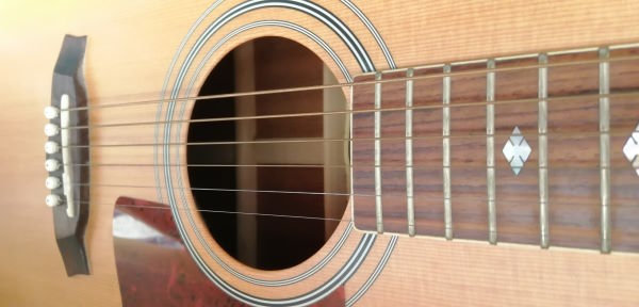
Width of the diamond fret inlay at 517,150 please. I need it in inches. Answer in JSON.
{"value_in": 0.3}

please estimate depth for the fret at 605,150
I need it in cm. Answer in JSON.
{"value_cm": 19.3}

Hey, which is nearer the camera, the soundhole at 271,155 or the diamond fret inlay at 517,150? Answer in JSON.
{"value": "diamond fret inlay"}

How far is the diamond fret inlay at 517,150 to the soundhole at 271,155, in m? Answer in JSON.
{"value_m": 0.149}

